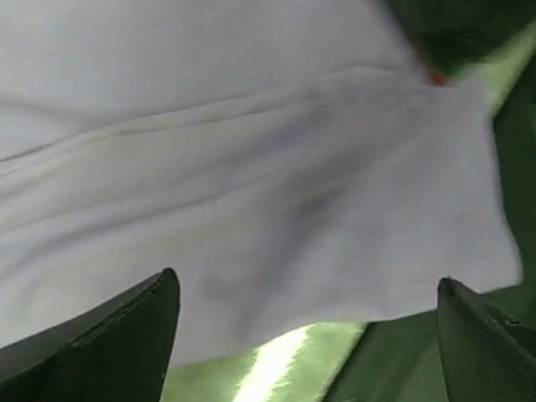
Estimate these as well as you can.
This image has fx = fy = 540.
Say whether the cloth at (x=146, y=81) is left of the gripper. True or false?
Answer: True
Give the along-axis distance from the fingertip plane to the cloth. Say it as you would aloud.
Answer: Thirteen centimetres
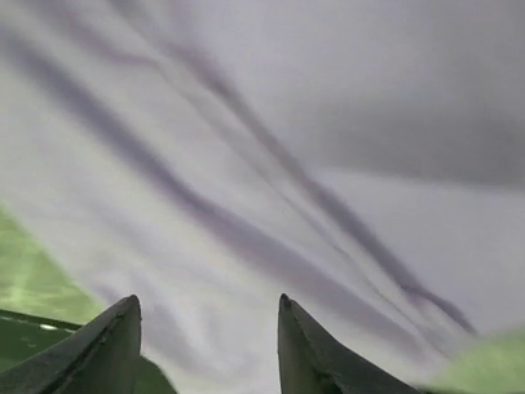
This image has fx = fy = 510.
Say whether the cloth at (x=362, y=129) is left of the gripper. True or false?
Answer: False
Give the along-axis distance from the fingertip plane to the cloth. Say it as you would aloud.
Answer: Seven centimetres
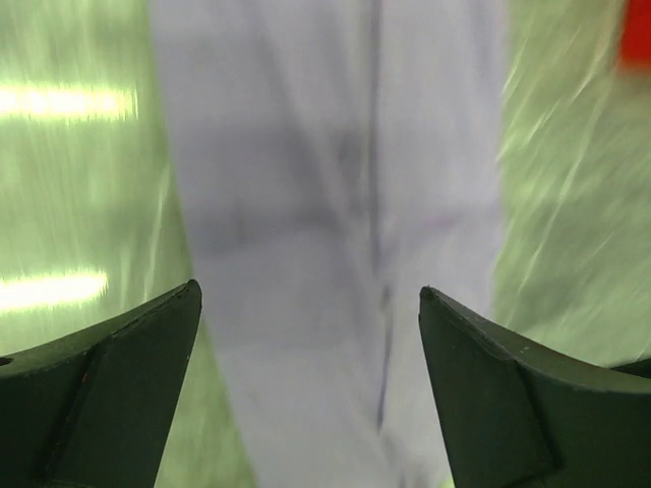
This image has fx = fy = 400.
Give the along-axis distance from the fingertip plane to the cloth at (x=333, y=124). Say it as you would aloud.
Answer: Twelve centimetres
